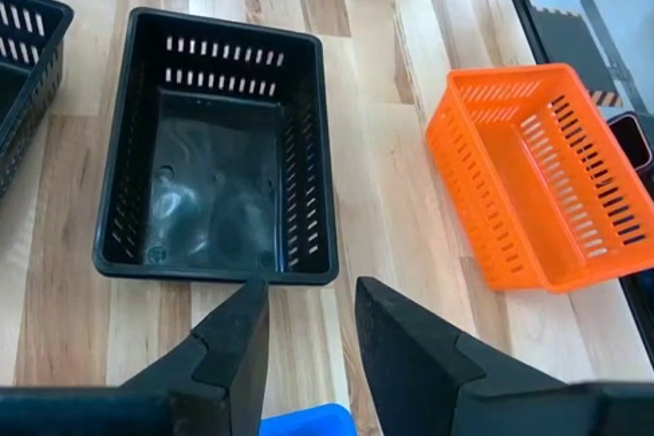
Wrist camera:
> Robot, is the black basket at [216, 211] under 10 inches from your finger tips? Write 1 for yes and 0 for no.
1
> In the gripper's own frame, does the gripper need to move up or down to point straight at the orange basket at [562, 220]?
down
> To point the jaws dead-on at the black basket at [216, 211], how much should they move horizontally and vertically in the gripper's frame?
1.9 inches to the left, then 1.2 inches down
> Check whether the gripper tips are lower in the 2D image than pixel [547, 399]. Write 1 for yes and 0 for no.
0
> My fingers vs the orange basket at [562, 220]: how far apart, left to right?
8.2 inches to the right
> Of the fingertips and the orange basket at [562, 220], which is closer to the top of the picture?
the orange basket at [562, 220]
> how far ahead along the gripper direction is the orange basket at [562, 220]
around 8.5 inches
